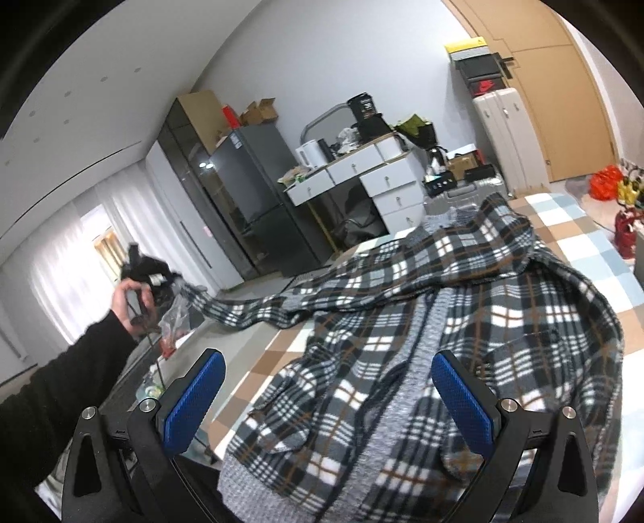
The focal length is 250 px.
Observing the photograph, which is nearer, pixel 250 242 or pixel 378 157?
pixel 378 157

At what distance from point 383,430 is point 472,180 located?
48.39 inches

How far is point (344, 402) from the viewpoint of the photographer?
10.30 inches

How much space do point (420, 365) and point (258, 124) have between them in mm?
2225

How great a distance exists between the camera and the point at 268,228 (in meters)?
2.05

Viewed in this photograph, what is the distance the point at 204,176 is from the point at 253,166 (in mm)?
856

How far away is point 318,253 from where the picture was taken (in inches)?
80.27

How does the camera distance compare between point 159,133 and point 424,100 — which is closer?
point 424,100

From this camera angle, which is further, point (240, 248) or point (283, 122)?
point (240, 248)

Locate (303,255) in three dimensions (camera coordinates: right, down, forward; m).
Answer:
(-0.223, -0.203, 2.077)

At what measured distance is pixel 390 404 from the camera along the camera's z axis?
0.22 metres

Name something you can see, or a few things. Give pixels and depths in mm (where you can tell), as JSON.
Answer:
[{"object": "black sleeve", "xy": [72, 362]}, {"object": "checked bed cover", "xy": [579, 225]}, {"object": "large plaid jacket", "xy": [462, 334], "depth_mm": 253}, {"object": "dark fridge", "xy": [249, 201], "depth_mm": 1960}, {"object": "white drawer desk", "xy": [390, 180], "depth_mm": 1406}]

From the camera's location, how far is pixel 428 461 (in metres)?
0.16

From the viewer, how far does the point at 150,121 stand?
186.3 cm

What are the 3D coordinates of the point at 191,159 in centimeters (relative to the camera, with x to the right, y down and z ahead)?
(-147.3, -127.6, 210.8)

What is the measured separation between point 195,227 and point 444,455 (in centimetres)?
324.4

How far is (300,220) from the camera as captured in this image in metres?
1.92

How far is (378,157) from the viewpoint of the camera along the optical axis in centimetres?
135.6
